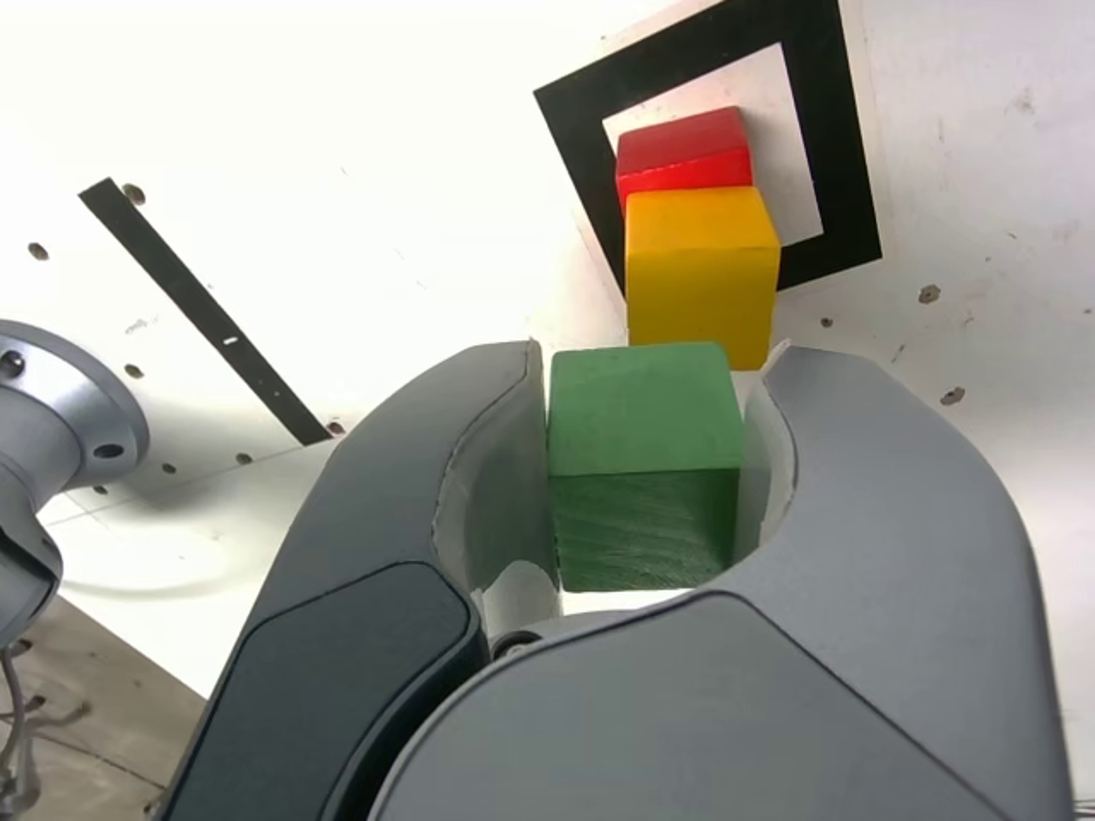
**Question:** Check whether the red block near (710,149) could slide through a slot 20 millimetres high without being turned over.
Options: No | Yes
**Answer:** No

